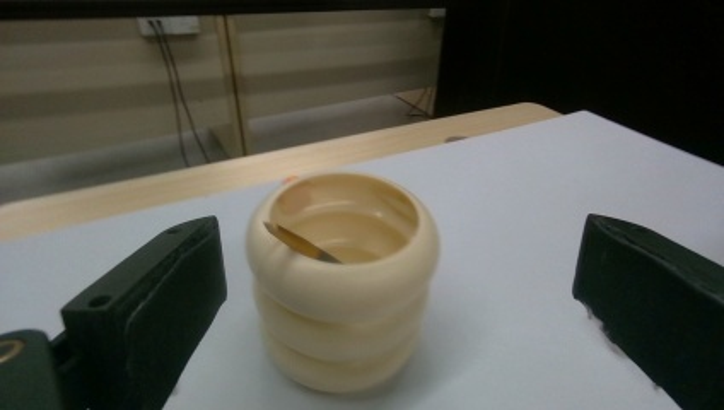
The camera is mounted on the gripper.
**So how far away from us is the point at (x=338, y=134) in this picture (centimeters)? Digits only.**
186.2

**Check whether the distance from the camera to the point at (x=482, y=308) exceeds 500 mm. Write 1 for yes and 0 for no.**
0

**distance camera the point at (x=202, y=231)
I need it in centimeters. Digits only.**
7.4

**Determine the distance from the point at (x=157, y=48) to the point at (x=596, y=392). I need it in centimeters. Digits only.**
135.9

